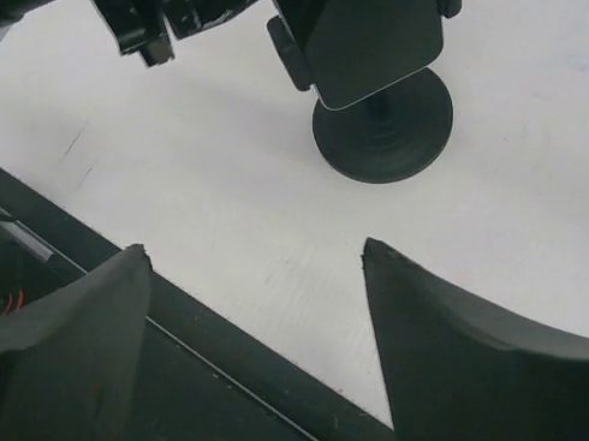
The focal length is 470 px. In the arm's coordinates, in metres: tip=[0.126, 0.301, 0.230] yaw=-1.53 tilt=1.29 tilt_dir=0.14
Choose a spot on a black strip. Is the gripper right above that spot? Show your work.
Black strip: at (236, 383)
Going straight down, the gripper lands at: (355, 328)
Error right in the picture ≈ -0.092 m
Error up in the picture ≈ -0.037 m
Picture right, in the arm's axes = (cos(yaw), sin(yaw)) = (cos(-1.53), sin(-1.53)) = (0.041, -0.999)
Picture up, in the arm's axes = (-sin(yaw), cos(yaw)) = (0.999, 0.041)
Move = error right × picture right + error up × picture up = -0.092 × (0.041, -0.999) + (-0.037) × (0.999, 0.041) = (-0.041, 0.090) m
New position = tip + move = (0.126, 0.301) + (-0.041, 0.090) = (0.085, 0.391) m
Length of the move = √((-0.041)² + 0.090²) = 0.099 m
Lined up (within 0.02 m)? 0.099 ≥ 0.02, so no
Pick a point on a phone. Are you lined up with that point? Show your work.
Phone: at (374, 11)
Going straight down, the gripper lands at: (355, 328)
Error right in the picture ≈ 0.043 m
Error up in the picture ≈ 0.126 m
Picture right, in the arm's axes = (cos(yaw), sin(yaw)) = (cos(-1.53), sin(-1.53)) = (0.041, -0.999)
Picture up, in the arm's axes = (-sin(yaw), cos(yaw)) = (0.999, 0.041)
Move = error right × picture right + error up × picture up = 0.043 × (0.041, -0.999) + 0.126 × (0.999, 0.041) = (0.128, -0.038) m
New position = tip + move = (0.126, 0.301) + (0.128, -0.038) = (0.254, 0.263) m
Length of the move = √(0.128² + (-0.038)²) = 0.134 m
Lined up (within 0.02 m)? 0.134 ≥ 0.02, so no
